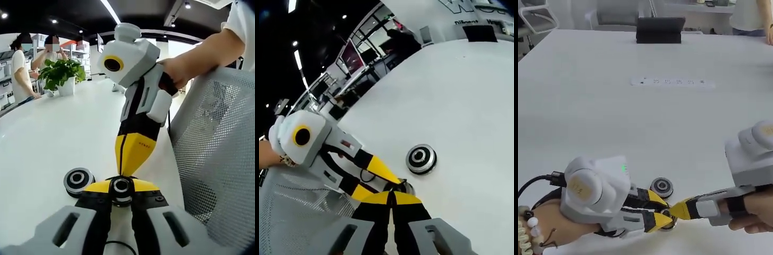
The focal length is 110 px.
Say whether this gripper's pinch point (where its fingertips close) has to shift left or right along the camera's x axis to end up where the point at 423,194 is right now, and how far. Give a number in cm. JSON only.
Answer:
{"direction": "right", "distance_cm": 3.7}

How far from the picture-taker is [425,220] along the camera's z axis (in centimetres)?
4.7

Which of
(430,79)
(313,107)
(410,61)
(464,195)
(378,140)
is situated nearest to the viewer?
(464,195)

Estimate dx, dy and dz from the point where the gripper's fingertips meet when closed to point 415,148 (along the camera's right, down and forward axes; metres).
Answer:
(0.031, -0.041, 0.035)

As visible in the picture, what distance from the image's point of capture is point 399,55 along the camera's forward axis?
5.933 ft

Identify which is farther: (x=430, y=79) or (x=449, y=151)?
(x=430, y=79)

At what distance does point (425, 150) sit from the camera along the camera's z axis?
142 millimetres

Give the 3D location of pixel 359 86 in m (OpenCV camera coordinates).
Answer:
(-0.642, -1.006, 2.558)

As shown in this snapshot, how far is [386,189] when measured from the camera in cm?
13.6

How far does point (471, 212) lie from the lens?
0.067 m

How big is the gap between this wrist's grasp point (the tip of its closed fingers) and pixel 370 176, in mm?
83

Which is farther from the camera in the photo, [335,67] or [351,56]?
[335,67]

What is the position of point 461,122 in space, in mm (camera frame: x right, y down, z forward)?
(122, -10, 155)

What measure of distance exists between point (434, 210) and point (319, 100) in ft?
13.371

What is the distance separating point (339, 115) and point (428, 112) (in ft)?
12.072

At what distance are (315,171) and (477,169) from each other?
0.221 metres

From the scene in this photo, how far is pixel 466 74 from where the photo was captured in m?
0.229

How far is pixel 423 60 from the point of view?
0.496 meters

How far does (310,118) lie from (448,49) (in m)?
0.736

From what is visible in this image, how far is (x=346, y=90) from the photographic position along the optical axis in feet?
2.022

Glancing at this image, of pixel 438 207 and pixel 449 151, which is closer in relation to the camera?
pixel 438 207

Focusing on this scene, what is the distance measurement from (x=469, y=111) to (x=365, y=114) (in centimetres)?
33.2

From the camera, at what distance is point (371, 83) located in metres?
2.331

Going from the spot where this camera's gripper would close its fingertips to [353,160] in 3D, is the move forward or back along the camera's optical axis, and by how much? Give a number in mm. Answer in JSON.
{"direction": "forward", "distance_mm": 23}

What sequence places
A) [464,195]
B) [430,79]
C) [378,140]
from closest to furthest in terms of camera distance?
[464,195] < [378,140] < [430,79]

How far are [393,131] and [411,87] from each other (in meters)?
0.182

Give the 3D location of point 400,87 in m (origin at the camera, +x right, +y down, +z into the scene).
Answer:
(0.049, -0.143, 0.384)
